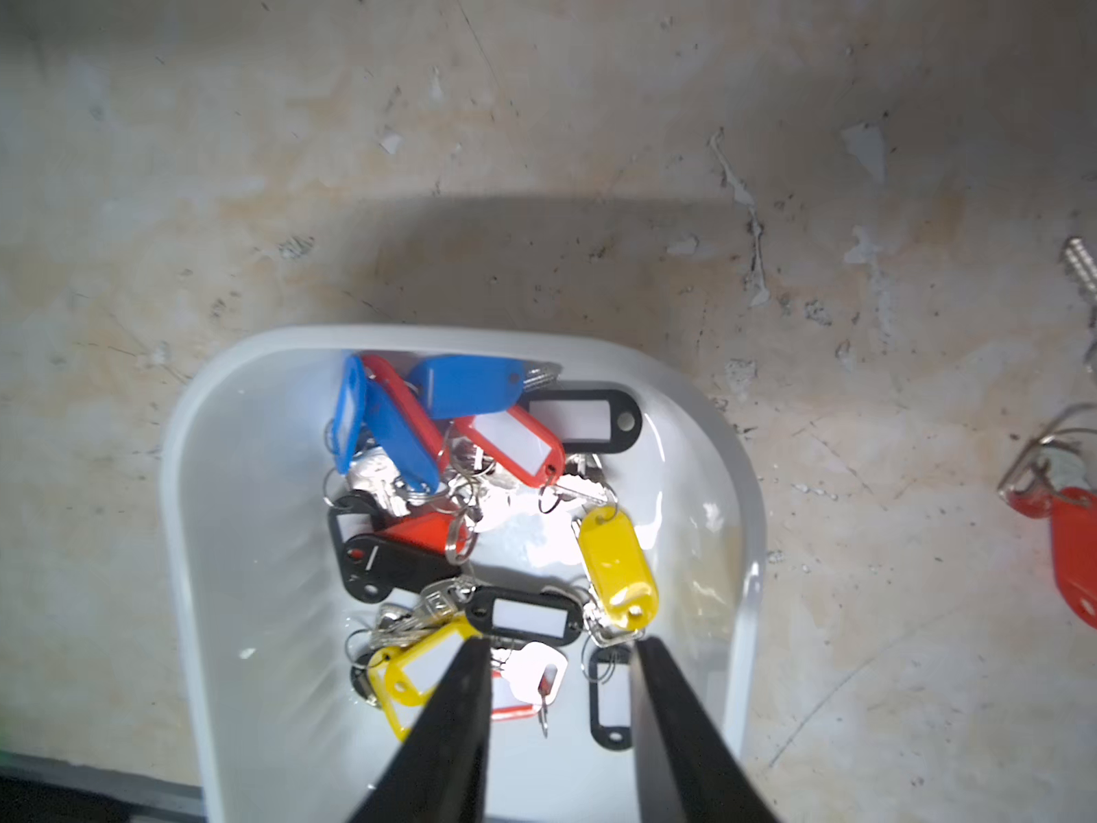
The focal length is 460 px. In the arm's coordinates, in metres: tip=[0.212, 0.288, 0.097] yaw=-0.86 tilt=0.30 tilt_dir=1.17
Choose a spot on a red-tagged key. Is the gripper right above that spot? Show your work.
Red-tagged key: pixel (1087, 548)
Spot straight below the gripper: (574, 496)
Offset right in the picture ~ 0.178 m
Offset up in the picture ~ -0.007 m
Picture right, in the arm's axes = (cos(yaw), sin(yaw)) = (cos(-0.86), sin(-0.86)) = (0.652, -0.758)
Picture up, in the arm's axes = (-sin(yaw), cos(yaw)) = (0.758, 0.652)
Move = offset right * picture right + offset up * picture up = 0.178 * (0.652, -0.758) + (-0.007) * (0.758, 0.652) = (0.111, -0.139) m
New position = tip + move = (0.212, 0.288) + (0.111, -0.139) = (0.323, 0.149) m
Length of the move = sqrt(0.111**2 + (-0.139)**2) = 0.178 m
Lined up (within 0.02 m)? 0.178 >= 0.02, so no
